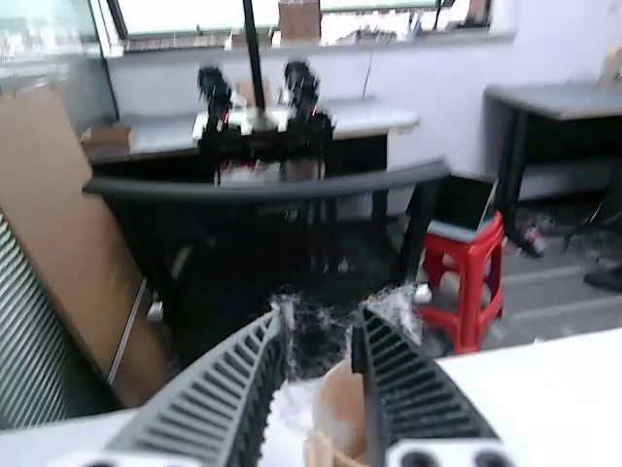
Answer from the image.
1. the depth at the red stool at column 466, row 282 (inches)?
59.4 inches
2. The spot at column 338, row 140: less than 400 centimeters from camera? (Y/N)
Y
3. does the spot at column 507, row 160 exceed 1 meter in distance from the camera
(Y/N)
Y
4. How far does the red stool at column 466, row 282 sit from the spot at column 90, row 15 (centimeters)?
180.5 centimeters
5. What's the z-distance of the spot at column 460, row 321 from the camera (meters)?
1.557 meters
